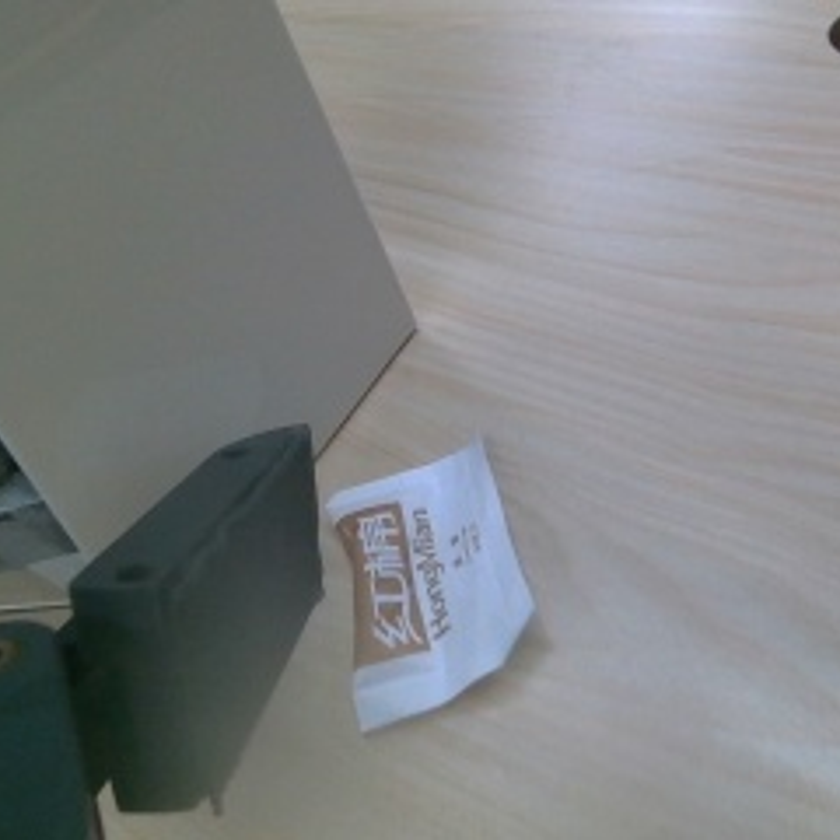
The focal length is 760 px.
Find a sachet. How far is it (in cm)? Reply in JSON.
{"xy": [432, 582], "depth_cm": 19.9}
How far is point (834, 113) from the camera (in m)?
0.283
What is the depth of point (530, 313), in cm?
25.1
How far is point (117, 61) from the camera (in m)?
0.146
